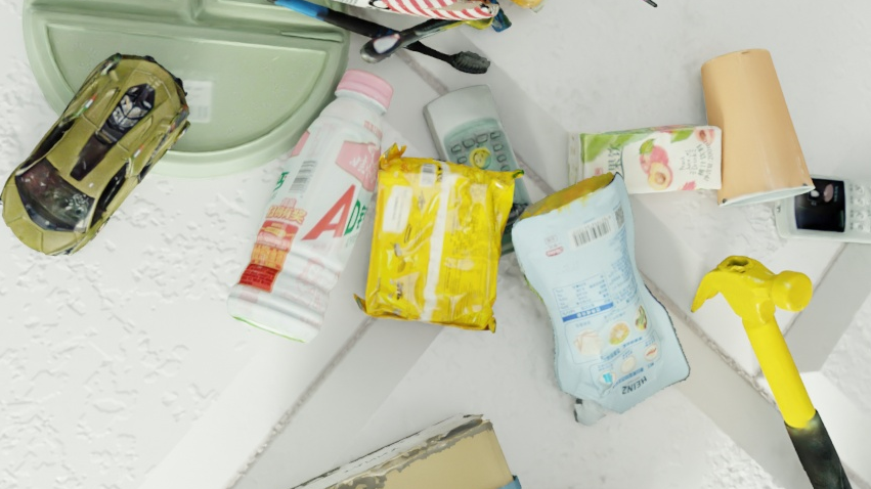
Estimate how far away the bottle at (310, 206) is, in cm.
67.6
